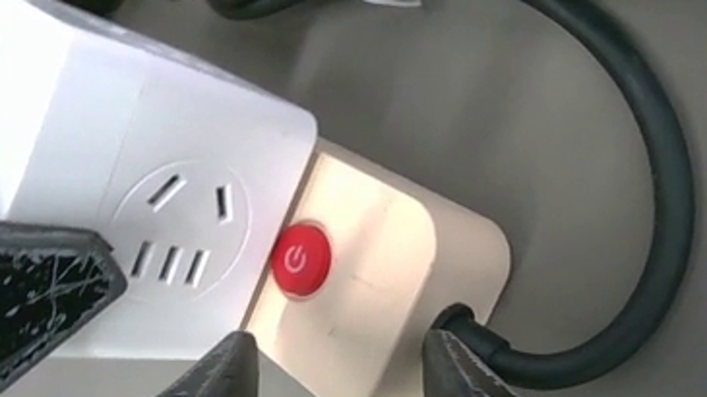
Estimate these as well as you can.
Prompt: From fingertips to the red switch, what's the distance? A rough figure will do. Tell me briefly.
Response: It measures 2 centimeters.

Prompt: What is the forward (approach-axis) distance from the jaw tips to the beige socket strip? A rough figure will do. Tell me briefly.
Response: Something like 1 centimeter.

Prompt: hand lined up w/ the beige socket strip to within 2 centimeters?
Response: Yes

